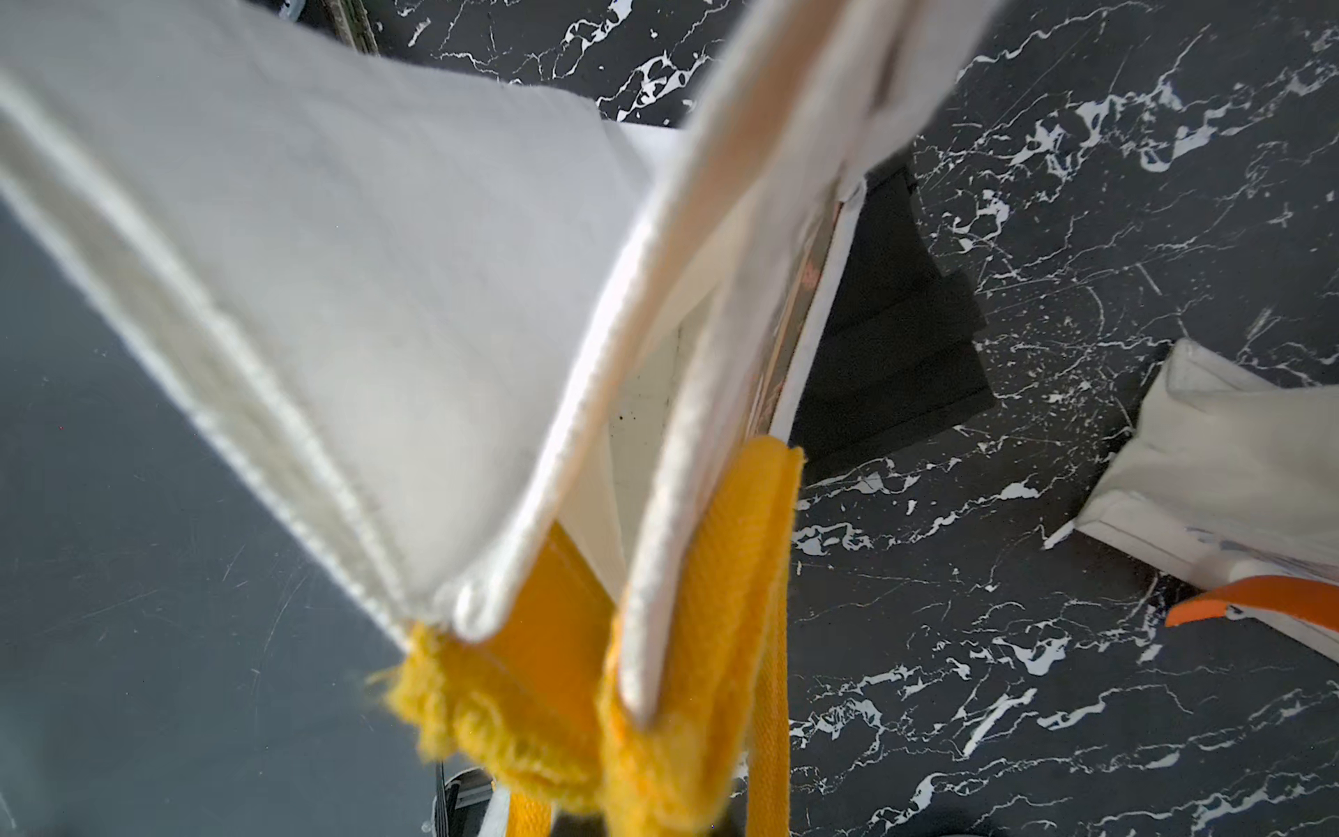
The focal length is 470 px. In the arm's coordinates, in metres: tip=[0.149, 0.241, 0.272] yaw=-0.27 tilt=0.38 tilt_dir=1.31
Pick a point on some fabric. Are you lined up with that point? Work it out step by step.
Fabric: pixel (513, 702)
Going straight down, the gripper lands at: (655, 464)
Error right in the picture ~ -0.014 m
Error up in the picture ~ 0.028 m, after correcting for the viewing angle (in raw pixels, the point is below the landing spot)
Picture right, in the arm's axes = (cos(yaw), sin(yaw)) = (cos(-0.27), sin(-0.27)) = (0.964, -0.267)
Picture up, in the arm's axes = (-sin(yaw), cos(yaw)) = (0.267, 0.964)
Move = error right * picture right + error up * picture up = -0.014 * (0.964, -0.267) + 0.028 * (0.267, 0.964) = (-0.006, 0.031) m
Goal = tip + move = (0.149, 0.241) + (-0.006, 0.031) = (0.143, 0.272) m
Distance to move = sqrt((-0.006)**2 + 0.031**2) = 0.032 m
Lined up (within 0.02 m)? 0.032 >= 0.02, so no
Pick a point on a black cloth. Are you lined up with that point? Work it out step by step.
Black cloth: pixel (895, 385)
Going straight down, the gripper lands at: (655, 464)
Error right in the picture ~ 0.171 m
Error up in the picture ~ 0.057 m
Picture right, in the arm's axes = (cos(yaw), sin(yaw)) = (cos(-0.27), sin(-0.27)) = (0.964, -0.267)
Picture up, in the arm's axes = (-sin(yaw), cos(yaw)) = (0.267, 0.964)
Move = error right * picture right + error up * picture up = 0.171 * (0.964, -0.267) + 0.057 * (0.267, 0.964) = (0.180, 0.009) m
Goal = tip + move = (0.149, 0.241) + (0.180, 0.009) = (0.329, 0.250) m
Distance to move = sqrt(0.180**2 + 0.009**2) = 0.180 m
Lined up (within 0.02 m)? 0.180 >= 0.02, so no
